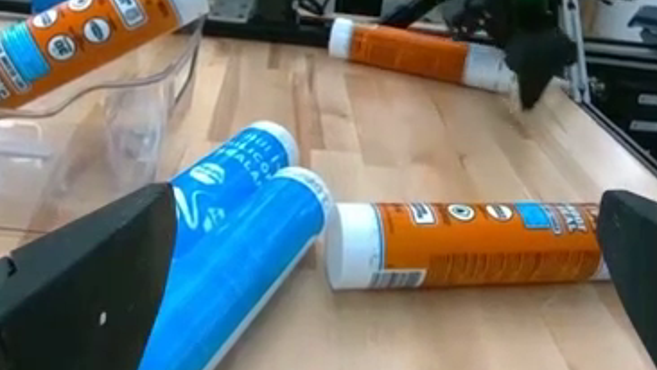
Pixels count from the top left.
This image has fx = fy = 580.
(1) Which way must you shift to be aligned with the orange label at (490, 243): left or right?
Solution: right
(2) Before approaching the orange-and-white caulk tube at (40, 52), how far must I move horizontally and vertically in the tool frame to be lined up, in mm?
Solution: 192 left; 30 down
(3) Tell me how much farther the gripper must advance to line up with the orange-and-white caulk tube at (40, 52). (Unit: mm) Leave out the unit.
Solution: 241
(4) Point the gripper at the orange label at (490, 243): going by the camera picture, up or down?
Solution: down
